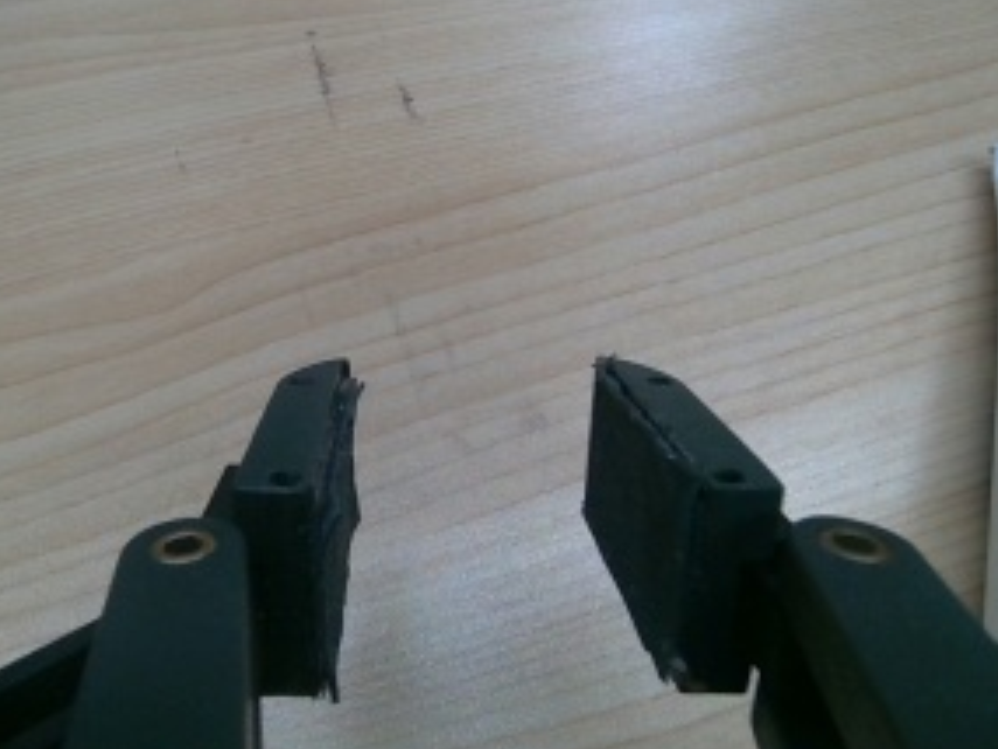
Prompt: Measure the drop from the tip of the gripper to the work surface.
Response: roughly 4.6 cm

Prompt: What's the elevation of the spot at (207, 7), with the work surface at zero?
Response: roughly 0.0 cm

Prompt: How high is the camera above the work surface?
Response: roughly 14.4 cm

